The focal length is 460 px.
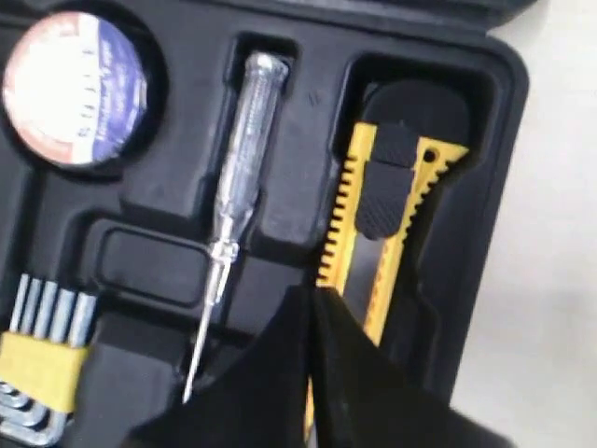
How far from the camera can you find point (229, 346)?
16.0 centimetres

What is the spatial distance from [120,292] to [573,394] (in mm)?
162

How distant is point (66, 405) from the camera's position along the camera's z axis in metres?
0.160

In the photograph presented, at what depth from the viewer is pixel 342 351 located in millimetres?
84

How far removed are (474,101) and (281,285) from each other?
0.286 ft

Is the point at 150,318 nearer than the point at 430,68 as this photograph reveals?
No

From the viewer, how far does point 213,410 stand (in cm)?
6.3

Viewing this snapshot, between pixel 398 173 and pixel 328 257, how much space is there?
0.036m

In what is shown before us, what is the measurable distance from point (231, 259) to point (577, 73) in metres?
0.134

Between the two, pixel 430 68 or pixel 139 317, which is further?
pixel 139 317

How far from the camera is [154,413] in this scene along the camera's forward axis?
0.156m

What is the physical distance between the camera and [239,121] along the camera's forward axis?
0.498 ft

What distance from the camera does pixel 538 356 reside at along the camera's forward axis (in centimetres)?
16.0

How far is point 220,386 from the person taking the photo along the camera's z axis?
0.071 metres

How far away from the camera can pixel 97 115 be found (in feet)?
0.493

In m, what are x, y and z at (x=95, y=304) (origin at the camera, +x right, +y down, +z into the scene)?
(-0.072, 0.035, 0.165)

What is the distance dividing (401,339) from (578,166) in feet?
0.278

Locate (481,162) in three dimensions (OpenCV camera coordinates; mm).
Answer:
(55, -13, 139)

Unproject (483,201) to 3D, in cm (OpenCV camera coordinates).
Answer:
(5.6, -0.1, 13.9)

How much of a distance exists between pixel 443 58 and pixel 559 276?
0.278 ft
